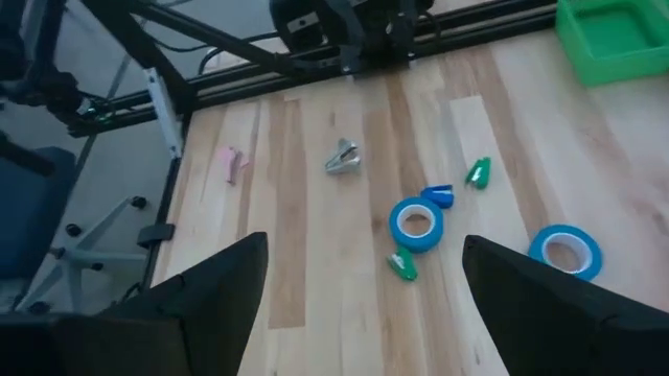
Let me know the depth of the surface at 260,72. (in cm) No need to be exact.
Its depth is about 62 cm.

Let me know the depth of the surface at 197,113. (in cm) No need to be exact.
Its depth is about 64 cm.

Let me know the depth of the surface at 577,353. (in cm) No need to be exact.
Its depth is about 6 cm.

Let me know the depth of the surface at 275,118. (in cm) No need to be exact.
Its depth is about 58 cm.

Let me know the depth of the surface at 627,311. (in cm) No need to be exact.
Its depth is about 6 cm.

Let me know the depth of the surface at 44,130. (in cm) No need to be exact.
Its depth is about 229 cm.

